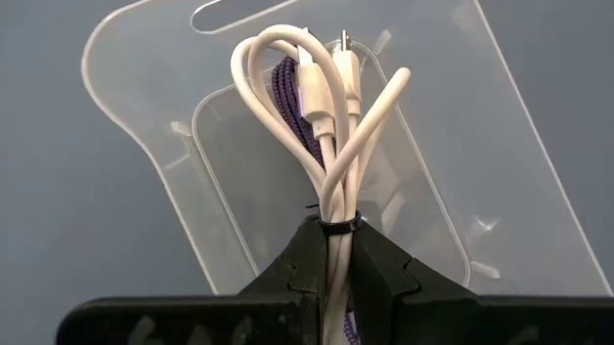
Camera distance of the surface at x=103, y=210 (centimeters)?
19.2 cm.
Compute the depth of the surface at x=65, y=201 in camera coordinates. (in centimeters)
Depth: 19.1 cm.
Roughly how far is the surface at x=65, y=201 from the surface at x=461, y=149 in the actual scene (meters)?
Estimated: 0.255 m.
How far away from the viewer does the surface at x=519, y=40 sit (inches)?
Around 8.7 in.
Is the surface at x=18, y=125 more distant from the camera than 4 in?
yes
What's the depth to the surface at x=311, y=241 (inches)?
Looks like 3.3 in.
